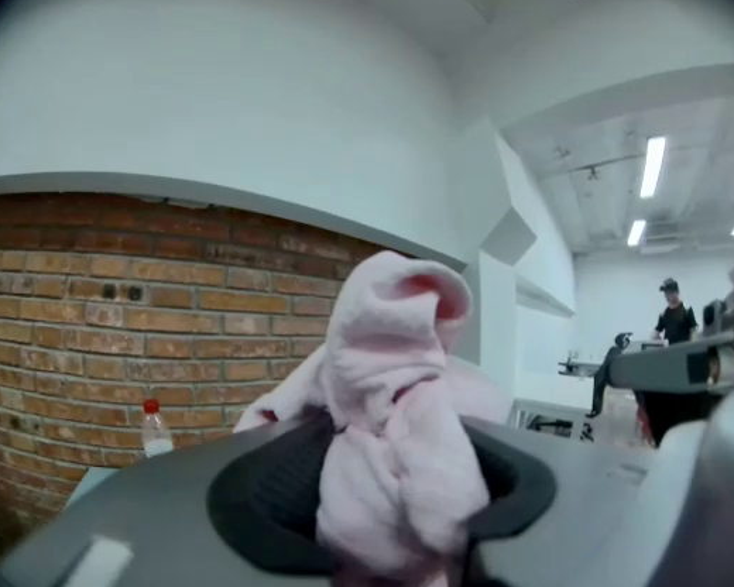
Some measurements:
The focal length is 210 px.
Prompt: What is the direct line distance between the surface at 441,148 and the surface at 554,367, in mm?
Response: 3067

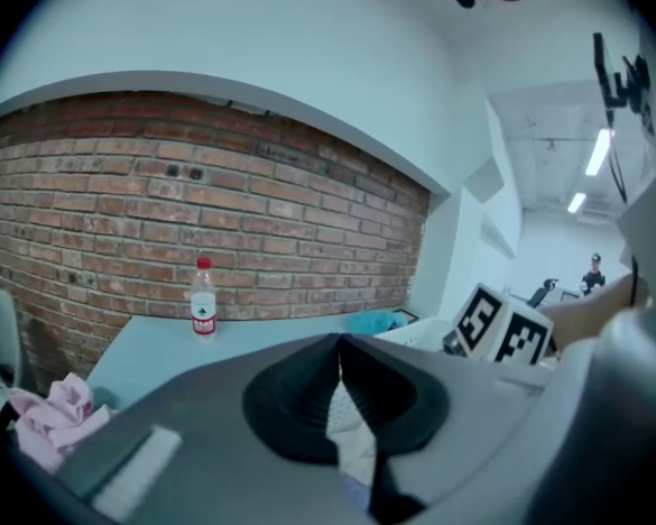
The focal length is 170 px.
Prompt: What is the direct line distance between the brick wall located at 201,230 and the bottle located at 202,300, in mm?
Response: 202

